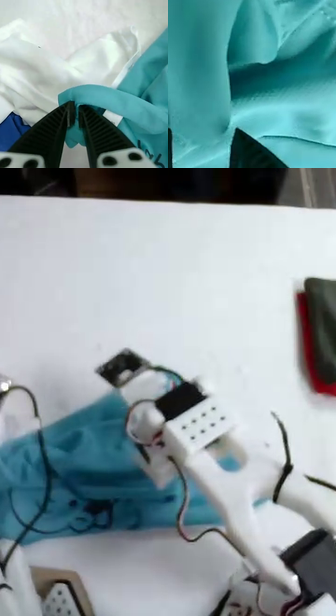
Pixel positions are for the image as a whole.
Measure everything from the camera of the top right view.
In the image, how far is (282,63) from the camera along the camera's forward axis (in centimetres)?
14.2

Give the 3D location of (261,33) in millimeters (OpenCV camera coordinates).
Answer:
(3, -17, 128)

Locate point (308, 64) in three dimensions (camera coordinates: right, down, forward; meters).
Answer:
(0.020, -0.007, 0.139)

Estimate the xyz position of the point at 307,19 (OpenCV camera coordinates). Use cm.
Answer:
(1.9, -2.2, 13.4)

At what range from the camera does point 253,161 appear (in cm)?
11.2

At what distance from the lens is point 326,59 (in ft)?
0.452

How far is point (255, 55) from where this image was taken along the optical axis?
0.431 feet

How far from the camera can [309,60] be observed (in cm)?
13.9

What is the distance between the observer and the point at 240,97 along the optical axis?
0.138 m

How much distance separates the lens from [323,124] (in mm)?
147

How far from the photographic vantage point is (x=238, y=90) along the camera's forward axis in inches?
5.50

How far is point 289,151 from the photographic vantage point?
15.8 cm
